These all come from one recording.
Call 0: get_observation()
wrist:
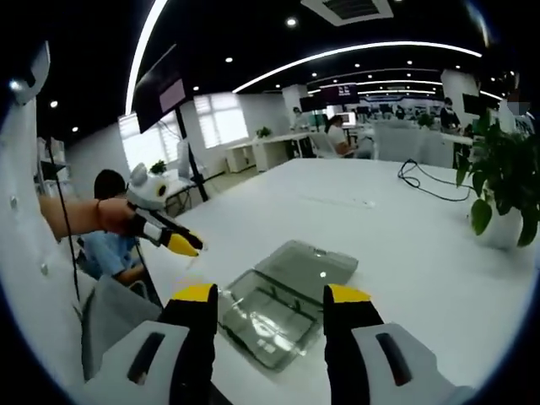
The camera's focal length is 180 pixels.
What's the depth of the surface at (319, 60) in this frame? 12 feet
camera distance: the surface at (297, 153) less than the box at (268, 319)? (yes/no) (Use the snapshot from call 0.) no
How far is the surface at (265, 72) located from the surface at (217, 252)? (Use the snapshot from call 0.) 18 feet
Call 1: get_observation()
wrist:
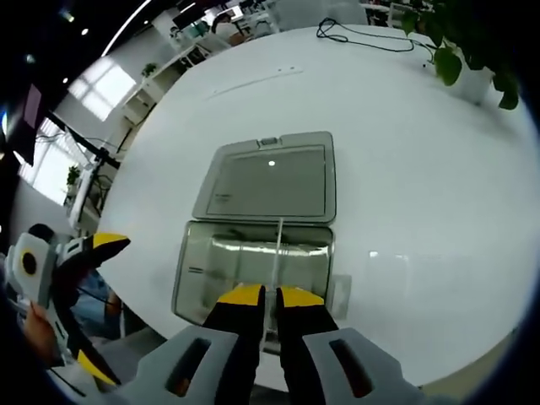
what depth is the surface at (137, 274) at 1 foot
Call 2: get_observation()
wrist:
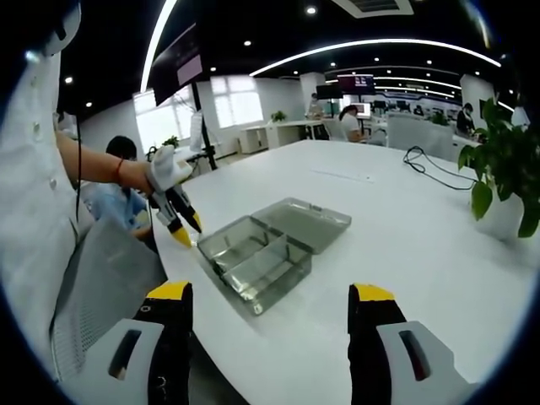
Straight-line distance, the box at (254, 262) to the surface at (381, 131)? 9 feet
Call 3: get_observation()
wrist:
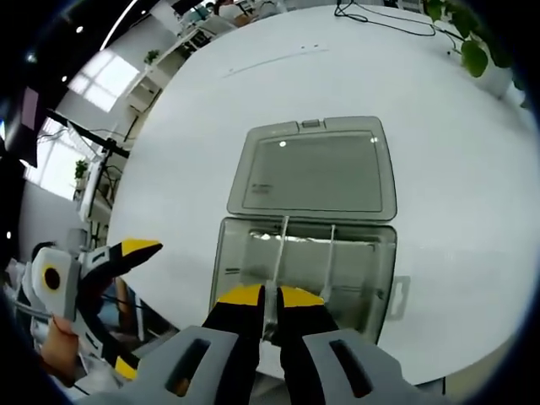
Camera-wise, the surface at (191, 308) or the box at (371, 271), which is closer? the box at (371, 271)
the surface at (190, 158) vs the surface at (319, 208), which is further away the surface at (190, 158)
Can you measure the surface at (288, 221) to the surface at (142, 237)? 1 foot
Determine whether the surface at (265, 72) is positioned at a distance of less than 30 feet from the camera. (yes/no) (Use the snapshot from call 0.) yes
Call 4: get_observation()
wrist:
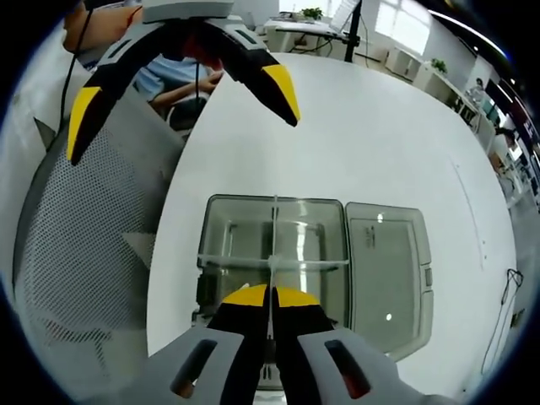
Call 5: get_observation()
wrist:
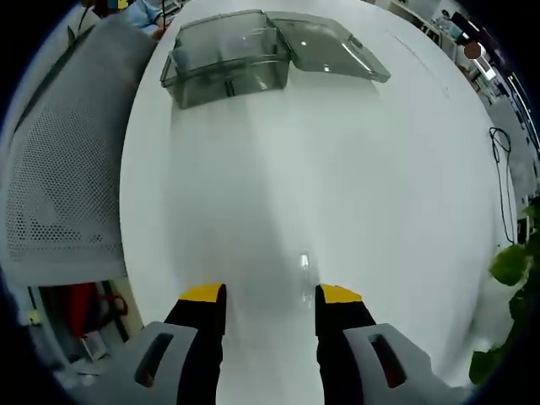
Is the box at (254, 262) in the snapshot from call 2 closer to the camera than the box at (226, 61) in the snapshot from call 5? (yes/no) no
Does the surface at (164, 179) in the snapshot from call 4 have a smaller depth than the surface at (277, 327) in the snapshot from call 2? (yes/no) no
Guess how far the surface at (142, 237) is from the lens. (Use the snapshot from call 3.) 1 foot
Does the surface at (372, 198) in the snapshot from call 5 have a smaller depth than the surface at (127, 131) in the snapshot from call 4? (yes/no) yes
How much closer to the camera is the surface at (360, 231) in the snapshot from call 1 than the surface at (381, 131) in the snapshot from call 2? 6 feet
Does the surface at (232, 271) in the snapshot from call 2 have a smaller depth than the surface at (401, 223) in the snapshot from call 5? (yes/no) no
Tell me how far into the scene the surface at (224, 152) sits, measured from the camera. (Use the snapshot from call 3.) 1 foot
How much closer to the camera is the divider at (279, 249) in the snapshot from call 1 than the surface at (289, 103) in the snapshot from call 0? 17 feet
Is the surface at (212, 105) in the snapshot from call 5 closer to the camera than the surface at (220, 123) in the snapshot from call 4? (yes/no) yes
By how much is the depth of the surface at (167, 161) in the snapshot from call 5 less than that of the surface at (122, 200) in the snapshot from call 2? 2 feet
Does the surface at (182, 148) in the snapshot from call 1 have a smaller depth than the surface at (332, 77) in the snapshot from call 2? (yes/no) yes
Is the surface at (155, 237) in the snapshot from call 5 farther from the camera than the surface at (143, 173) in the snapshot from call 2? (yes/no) no
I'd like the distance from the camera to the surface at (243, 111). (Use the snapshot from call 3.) 1 foot
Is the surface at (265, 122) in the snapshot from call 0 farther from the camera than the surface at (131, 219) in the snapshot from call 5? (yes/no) yes
